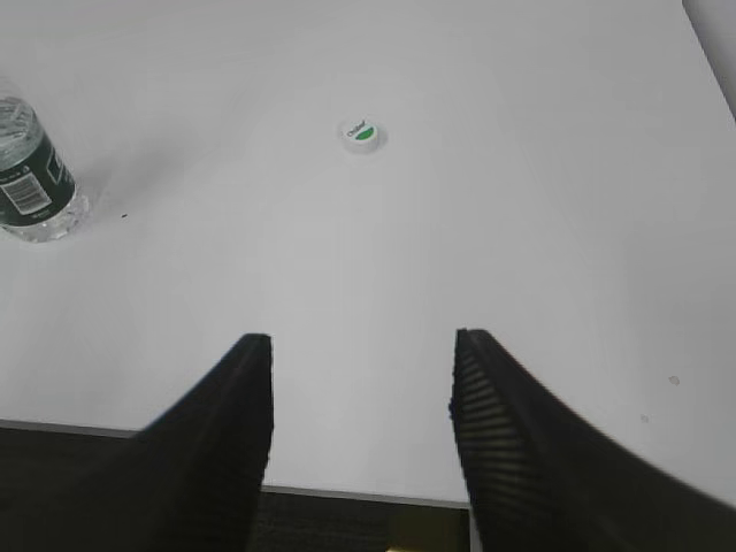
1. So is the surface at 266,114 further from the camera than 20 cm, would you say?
yes
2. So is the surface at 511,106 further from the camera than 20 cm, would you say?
yes
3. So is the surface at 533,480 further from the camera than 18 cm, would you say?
no
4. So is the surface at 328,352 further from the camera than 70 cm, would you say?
no
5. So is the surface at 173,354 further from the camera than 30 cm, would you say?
yes
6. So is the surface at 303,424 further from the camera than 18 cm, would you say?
yes
